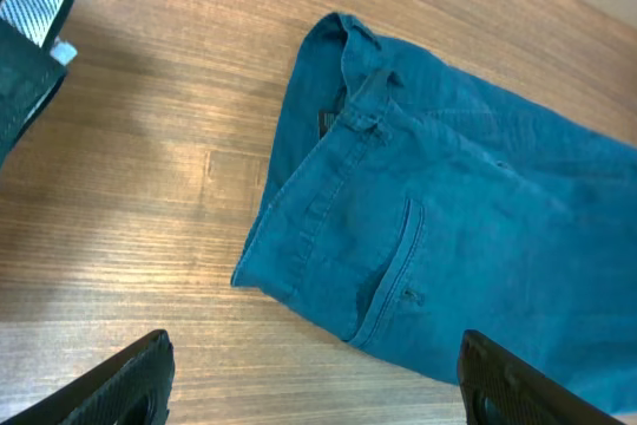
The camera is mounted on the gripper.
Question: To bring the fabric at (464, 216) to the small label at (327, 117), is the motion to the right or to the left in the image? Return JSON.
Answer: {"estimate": "left"}

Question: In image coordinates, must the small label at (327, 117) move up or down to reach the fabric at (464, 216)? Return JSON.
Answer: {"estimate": "down"}

